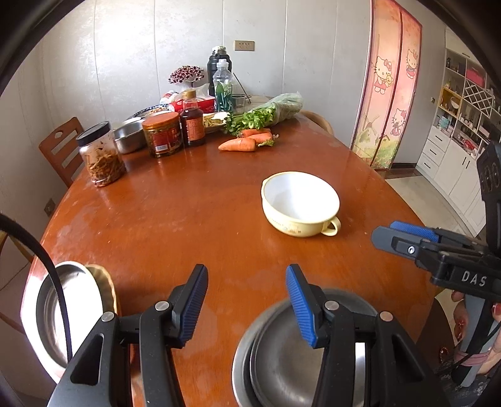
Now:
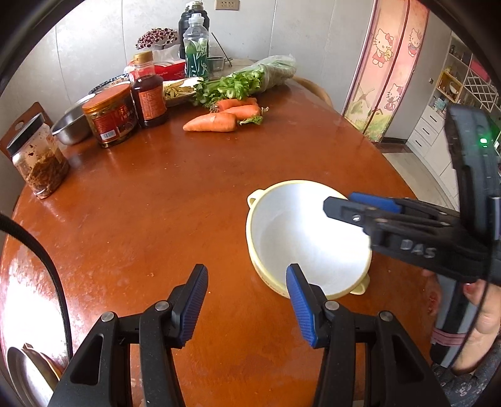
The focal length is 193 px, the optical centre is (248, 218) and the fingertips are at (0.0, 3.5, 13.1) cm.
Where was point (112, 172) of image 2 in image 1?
[161, 175]
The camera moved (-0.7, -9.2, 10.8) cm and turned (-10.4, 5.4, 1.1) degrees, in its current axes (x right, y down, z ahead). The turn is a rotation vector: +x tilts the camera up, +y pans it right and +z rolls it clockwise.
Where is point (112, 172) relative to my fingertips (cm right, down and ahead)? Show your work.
Match in image 1: (161, 175)
Lens distortion: too large to triangulate
Depth by eye ≈ 23.3 cm
Right of the camera ≈ -20.7 cm
Down from the camera ≈ -7.0 cm
From the fingertips = (right, down, depth) - fingertips = (-20.7, -7.0, 23.3) - (0.0, 3.5, 13.1) = (-20.7, -10.5, 10.2) cm
If I closed now, would that point be between the fingertips? no
